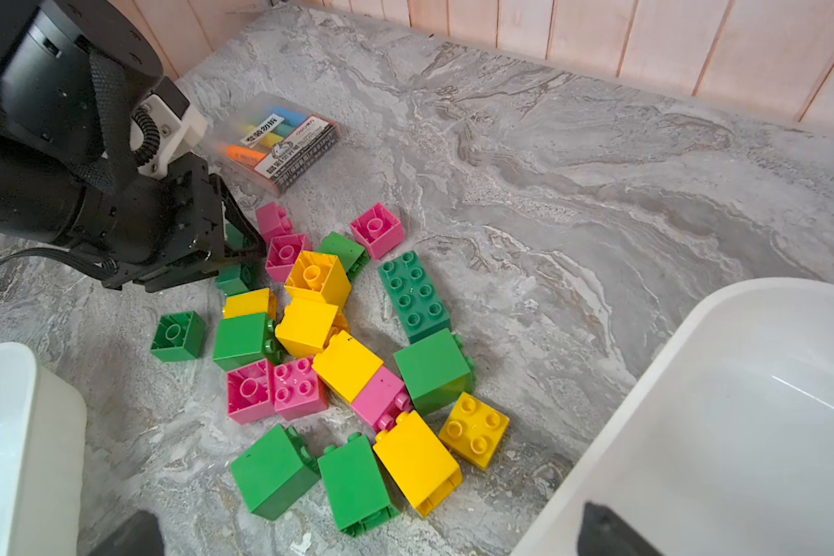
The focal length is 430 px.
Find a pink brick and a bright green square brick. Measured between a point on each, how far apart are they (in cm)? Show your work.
Pink brick: at (299, 387), depth ≈ 28.6 cm
Bright green square brick: at (274, 470), depth ≈ 25.3 cm
Difference across the image ≈ 3.9 cm
Depth difference = 28.6 - 25.3 = 3.3 cm
Total distance = √(difference across the image² + depth difference²) = √(3.9² + 3.3²) = 5.1 cm
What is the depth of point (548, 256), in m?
0.32
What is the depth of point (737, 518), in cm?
20.9
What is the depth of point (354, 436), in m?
0.25
